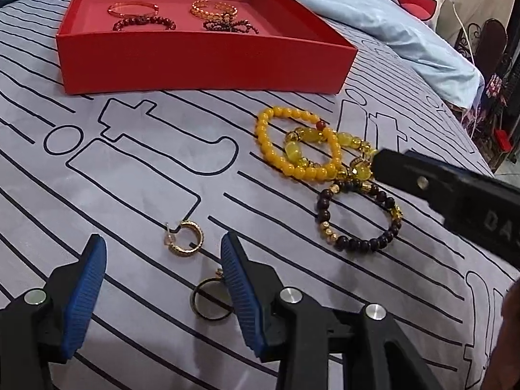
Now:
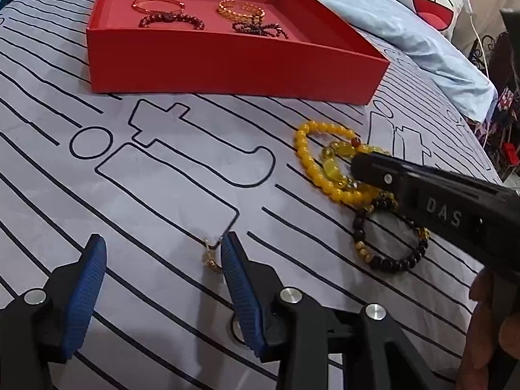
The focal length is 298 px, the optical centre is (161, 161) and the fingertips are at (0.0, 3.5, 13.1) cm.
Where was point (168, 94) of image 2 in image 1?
[137, 92]
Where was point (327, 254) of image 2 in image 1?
[289, 236]
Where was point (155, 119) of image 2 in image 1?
[123, 116]
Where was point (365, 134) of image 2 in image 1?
[335, 121]
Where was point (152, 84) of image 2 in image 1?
[123, 83]
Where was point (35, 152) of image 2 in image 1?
[14, 152]
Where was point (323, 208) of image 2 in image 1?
[285, 191]
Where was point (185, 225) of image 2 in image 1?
[148, 212]
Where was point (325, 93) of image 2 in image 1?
[295, 84]
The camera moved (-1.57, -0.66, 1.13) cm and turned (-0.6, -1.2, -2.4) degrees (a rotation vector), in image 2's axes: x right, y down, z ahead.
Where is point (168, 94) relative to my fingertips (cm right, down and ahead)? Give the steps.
In image 1: (137, 92)
Lens distortion: small
Without the rotation = (137, 92) rotated by (0.6, 1.2, 2.4) degrees = (146, 88)
Parallax in x = 146 - 168 = -22 px
Pixels from centre = 146 - 161 = -15 px
Depth = (focal length · move right - pixels from centre · move ahead) / parallax = (298 · (-1.57) - (-15) · 1.13) / (-22) = (-467.86 - (-16.95)) / (-22) = -450.91 / (-22) = 20.5 cm
Right of the camera = (x - centre x) · depth / focal length = (168 - 161) · 20.5 / 298 = 0.5 cm
Down from the camera = (y - centre y) · depth / focal length = (94 - 161) · 20.5 / 298 = -4.6 cm
From the fingertips = (right, down, depth) - fingertips = (0.5, -4.6, 20.5) - (0.0, 3.5, 13.1) = (0.5, -8.1, 7.4) cm
Between the fingers? no
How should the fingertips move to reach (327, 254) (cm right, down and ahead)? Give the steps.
In image 1: (289, 236)
Lens distortion: too large to triangulate
Depth ≈ 13.3 cm
Right of the camera ≈ 8.7 cm
Down from the camera ≈ 4.8 cm
From the fingertips = (right, down, depth) - fingertips = (8.7, 4.8, 13.3) - (0.0, 3.5, 13.1) = (8.7, 1.3, 0.2) cm
Between the fingers? no
